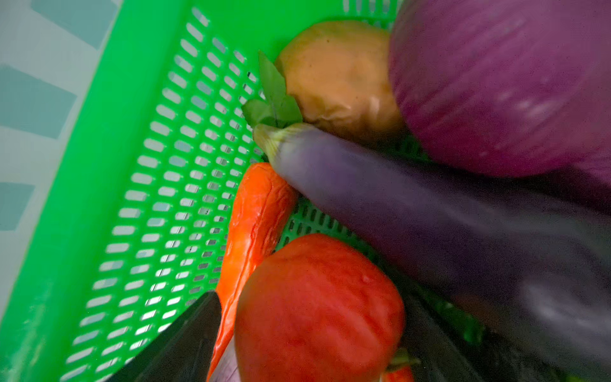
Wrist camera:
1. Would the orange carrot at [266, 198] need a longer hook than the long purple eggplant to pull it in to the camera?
yes
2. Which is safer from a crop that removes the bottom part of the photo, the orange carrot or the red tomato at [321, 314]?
the orange carrot
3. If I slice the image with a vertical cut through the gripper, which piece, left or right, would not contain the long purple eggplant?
left
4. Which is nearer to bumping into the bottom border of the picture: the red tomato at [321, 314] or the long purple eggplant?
the red tomato
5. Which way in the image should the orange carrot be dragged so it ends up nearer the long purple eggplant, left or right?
right
